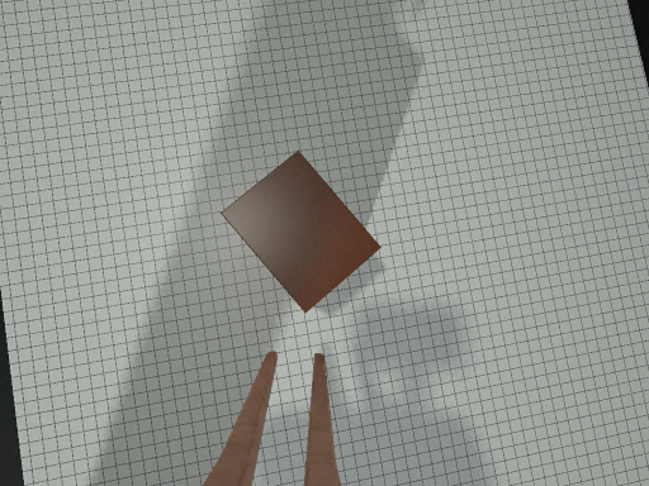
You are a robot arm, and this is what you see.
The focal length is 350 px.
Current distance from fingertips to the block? 2.6 inches
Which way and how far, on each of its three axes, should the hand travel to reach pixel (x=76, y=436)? 6.2 inches to the left; 4.6 inches down; 2.5 inches forward
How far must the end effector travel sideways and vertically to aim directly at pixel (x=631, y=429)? 9.3 inches to the right; 5.3 inches down
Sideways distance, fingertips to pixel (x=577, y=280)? 7.8 inches to the right
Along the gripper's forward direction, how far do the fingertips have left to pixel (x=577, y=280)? 5.3 inches
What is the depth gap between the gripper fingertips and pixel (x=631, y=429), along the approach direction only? 3.6 inches
